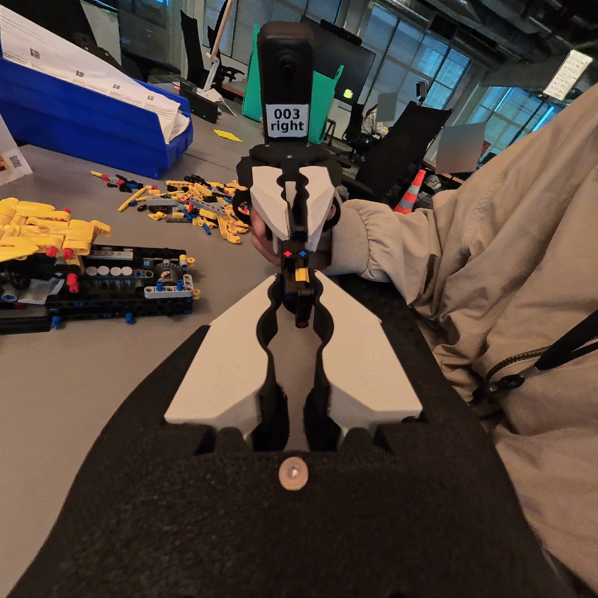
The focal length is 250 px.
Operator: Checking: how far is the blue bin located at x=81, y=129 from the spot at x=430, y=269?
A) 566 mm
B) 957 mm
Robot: A
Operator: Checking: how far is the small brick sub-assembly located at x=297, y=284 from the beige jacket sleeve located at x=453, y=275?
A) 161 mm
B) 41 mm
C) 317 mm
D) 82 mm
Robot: C
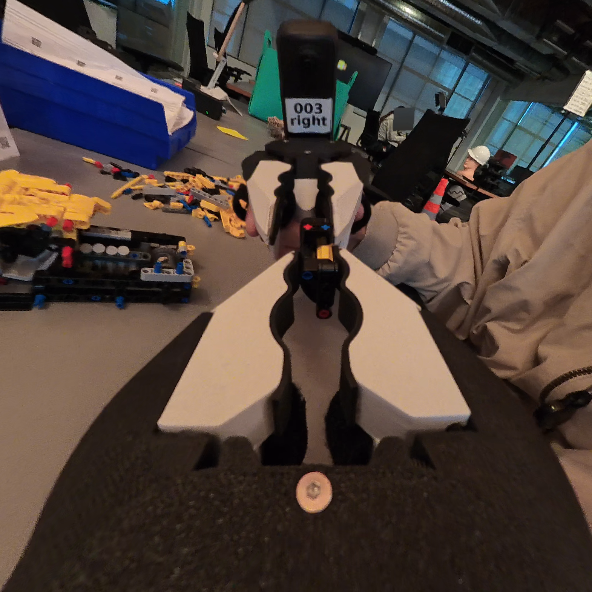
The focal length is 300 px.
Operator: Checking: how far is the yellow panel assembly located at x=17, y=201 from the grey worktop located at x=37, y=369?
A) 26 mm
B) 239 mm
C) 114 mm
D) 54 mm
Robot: C
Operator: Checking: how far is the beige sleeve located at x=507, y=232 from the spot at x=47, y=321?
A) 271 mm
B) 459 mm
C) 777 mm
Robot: B
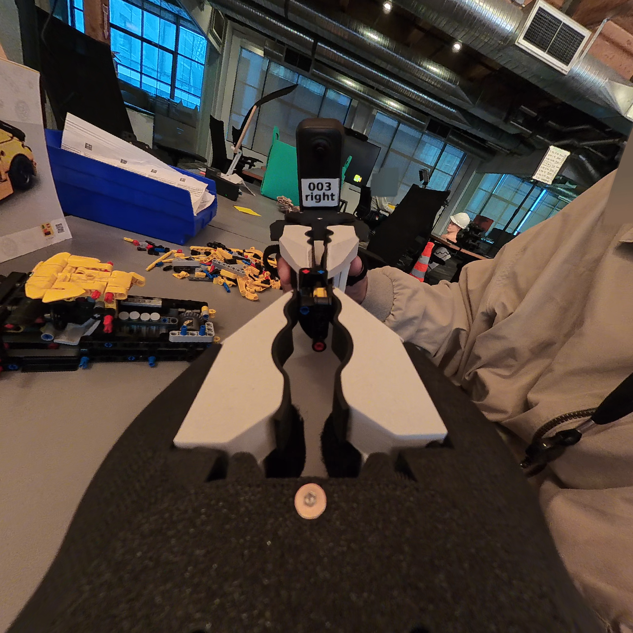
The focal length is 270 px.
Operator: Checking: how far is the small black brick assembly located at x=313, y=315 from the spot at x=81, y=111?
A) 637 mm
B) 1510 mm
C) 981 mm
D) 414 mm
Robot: B
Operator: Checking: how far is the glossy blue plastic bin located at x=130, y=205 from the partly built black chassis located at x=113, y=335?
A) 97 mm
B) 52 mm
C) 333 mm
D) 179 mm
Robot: C
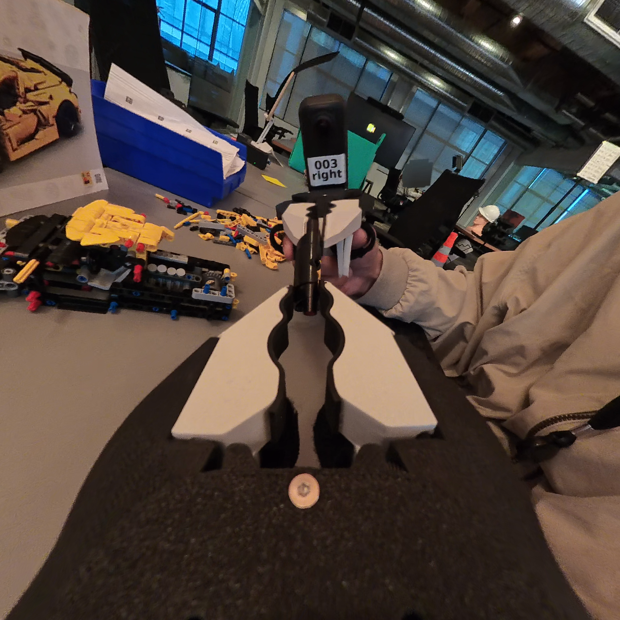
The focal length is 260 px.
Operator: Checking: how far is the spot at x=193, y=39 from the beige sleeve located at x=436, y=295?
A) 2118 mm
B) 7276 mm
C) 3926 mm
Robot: B
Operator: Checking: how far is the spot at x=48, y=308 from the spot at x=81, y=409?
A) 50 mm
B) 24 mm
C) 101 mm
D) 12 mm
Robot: C
